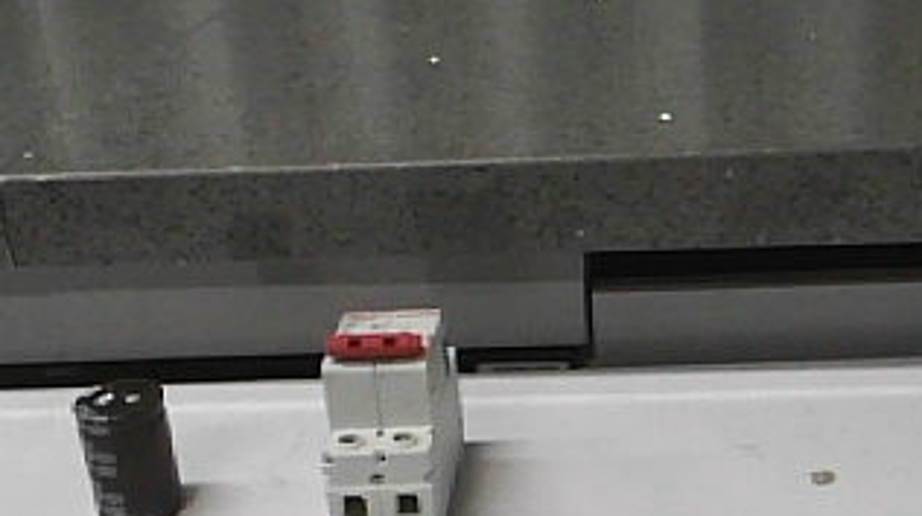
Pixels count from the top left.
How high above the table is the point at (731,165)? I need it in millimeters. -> 93 millimetres
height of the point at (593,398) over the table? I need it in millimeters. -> 0 millimetres
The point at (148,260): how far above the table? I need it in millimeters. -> 63 millimetres
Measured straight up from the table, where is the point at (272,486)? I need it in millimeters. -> 0 millimetres
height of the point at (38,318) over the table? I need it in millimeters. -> 31 millimetres
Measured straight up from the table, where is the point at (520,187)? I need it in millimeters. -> 87 millimetres
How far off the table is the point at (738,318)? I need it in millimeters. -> 20 millimetres
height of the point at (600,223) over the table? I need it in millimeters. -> 71 millimetres
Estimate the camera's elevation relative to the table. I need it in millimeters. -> 271 millimetres
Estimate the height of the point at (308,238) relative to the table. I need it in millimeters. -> 70 millimetres
